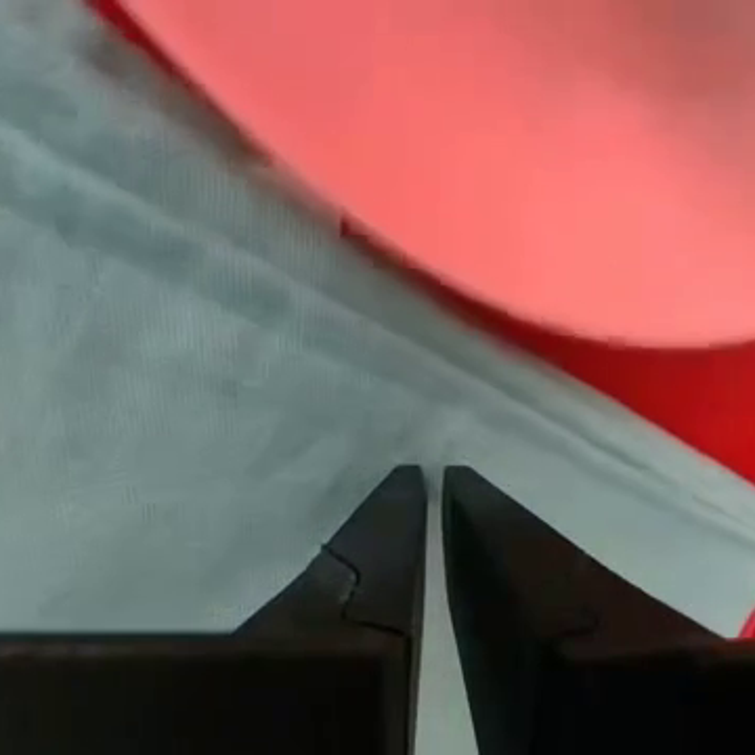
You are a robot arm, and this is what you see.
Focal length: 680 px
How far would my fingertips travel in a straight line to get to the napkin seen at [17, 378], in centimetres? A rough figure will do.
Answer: I'd put it at 7 centimetres.
